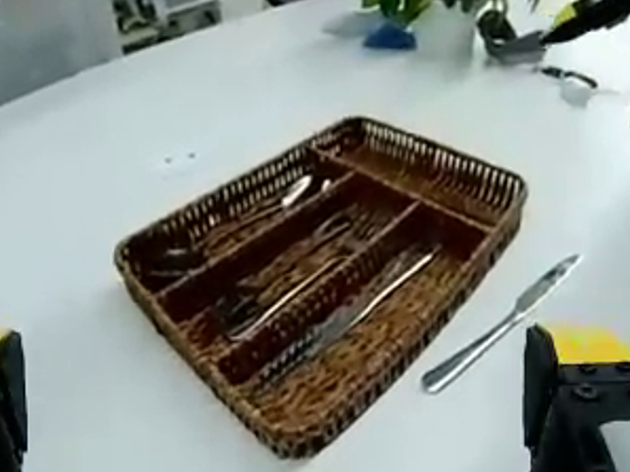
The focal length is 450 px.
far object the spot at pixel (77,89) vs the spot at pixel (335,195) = the spot at pixel (77,89)
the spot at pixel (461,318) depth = 37.9 cm
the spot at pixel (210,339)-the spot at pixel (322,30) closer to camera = the spot at pixel (210,339)
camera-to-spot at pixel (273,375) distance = 34.2 cm
